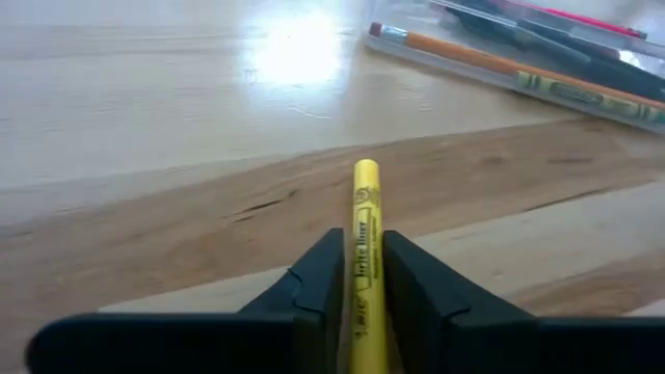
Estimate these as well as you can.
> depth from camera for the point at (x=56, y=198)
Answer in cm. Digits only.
8.6
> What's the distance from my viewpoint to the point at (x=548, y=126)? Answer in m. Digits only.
0.127
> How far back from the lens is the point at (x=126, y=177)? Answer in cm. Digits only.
9.2
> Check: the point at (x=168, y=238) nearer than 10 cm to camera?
Yep
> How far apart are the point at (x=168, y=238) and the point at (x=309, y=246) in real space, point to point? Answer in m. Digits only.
0.035
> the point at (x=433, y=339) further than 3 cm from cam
Yep
